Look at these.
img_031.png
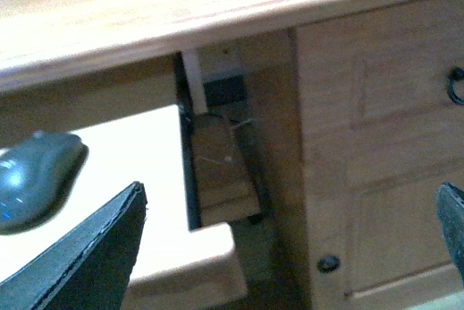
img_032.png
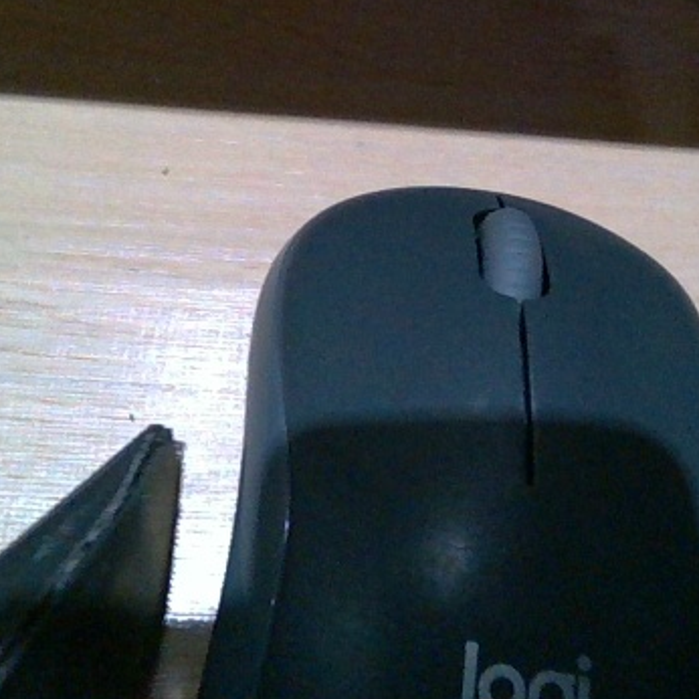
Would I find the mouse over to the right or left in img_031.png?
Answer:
left
